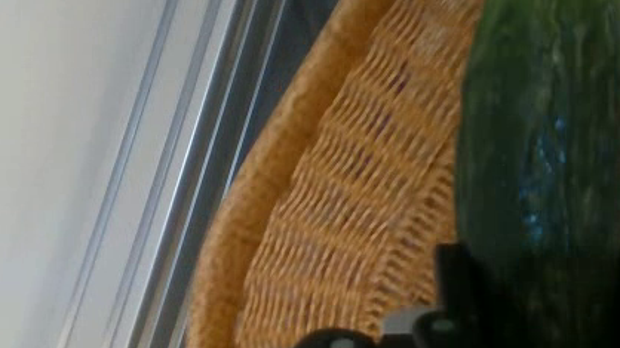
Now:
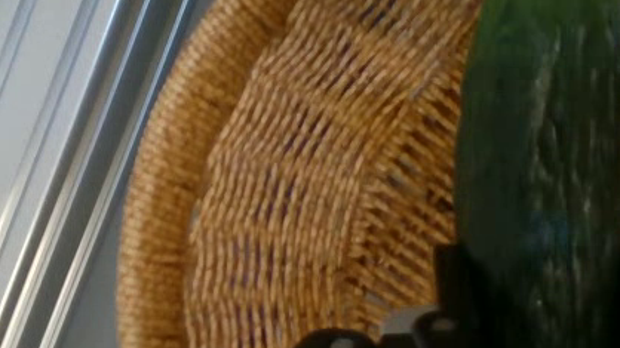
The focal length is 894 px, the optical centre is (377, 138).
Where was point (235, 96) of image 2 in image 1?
[257, 237]
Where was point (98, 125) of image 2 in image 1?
[166, 280]
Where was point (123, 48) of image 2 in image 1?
[182, 218]
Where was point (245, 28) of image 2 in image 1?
[260, 189]
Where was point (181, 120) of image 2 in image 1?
[220, 257]
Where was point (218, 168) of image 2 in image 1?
[249, 290]
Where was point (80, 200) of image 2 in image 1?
[155, 341]
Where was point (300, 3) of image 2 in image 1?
[297, 167]
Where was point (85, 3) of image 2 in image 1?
[152, 188]
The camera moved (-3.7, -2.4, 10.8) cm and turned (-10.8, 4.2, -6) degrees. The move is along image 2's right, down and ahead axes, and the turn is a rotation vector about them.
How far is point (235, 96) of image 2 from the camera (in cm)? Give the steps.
In image 1: (257, 237)
Lens distortion: small
With the camera's turn undone = (257, 237) rotated by (10.8, -4.2, 6) degrees = (189, 52)
Parallax in x = 189 - 235 = -46 px
Pixels from centre = 189 - 377 = -188 px
Depth = (focal length * move right - pixels from centre * move ahead) / parallax = (894 * (-3.7) - (-188) * 10.8) / (-46) = (-3307.8 - (-2030.4)) / (-46) = -1277.4 / (-46) = 27.8 cm
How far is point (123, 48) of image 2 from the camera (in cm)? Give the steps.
In image 1: (182, 218)
Lens distortion: small
With the camera's turn undone = (182, 218) rotated by (10.8, -4.2, 6) degrees = (113, 24)
Parallax in y = 24 - 48 = -24 px
Pixels from centre = 24 - 138 = -114 px
Depth = (focal length * move down - pixels from centre * move ahead) / parallax = (894 * (-2.4) - (-114) * 10.8) / (-24) = (-2145.6 - (-1231.2)) / (-24) = -914.4 / (-24) = 38.1 cm
